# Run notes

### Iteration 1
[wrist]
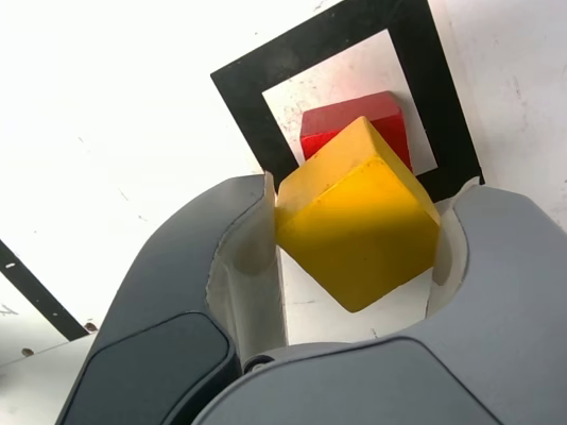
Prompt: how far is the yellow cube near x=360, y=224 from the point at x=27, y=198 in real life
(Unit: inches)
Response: about 8.1 inches

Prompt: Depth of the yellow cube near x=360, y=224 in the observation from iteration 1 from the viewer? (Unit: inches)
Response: about 4.6 inches


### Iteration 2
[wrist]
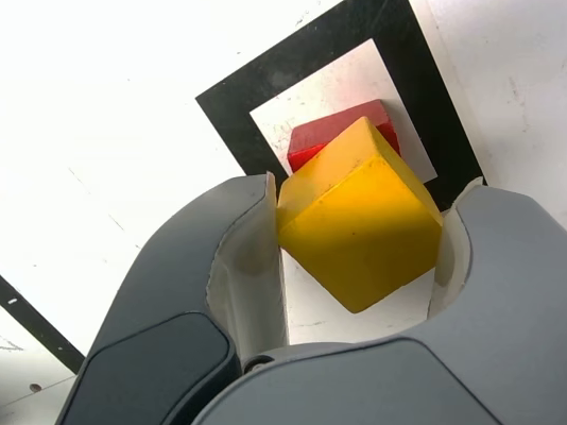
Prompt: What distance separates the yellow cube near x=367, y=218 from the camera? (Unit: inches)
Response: about 4.5 inches

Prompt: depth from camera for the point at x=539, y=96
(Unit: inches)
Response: about 6.9 inches

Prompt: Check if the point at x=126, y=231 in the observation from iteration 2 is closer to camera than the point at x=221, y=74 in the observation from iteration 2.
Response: no


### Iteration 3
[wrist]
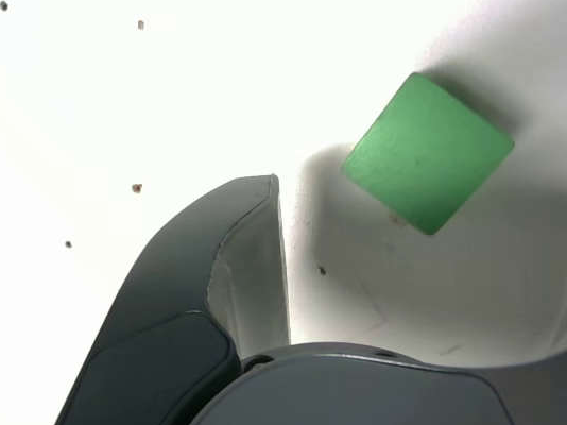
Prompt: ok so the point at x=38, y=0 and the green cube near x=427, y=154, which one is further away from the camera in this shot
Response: the point at x=38, y=0


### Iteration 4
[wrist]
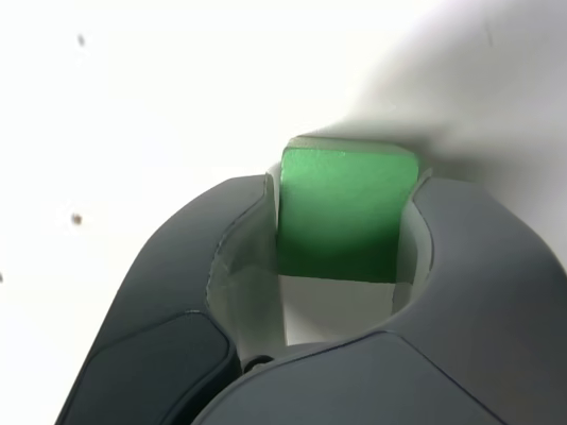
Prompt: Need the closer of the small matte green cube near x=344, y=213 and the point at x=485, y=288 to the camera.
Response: the point at x=485, y=288

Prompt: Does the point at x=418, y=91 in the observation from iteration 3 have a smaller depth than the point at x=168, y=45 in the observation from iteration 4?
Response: yes

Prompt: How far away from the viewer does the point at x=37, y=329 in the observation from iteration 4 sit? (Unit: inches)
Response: about 8.1 inches

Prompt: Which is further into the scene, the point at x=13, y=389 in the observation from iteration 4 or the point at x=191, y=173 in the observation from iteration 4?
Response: the point at x=13, y=389 in the observation from iteration 4

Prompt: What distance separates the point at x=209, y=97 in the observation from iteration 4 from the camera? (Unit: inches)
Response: about 6.4 inches

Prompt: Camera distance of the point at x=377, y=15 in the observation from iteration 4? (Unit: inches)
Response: about 5.7 inches

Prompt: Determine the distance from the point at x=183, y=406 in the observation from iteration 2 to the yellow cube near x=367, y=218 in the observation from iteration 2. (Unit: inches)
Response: about 2.8 inches

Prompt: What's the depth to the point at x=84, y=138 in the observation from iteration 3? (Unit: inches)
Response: about 8.2 inches

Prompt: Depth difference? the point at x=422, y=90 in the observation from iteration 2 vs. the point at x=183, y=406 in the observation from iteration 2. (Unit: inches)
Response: about 4.7 inches

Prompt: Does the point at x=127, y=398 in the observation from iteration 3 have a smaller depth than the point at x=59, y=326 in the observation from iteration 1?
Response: yes

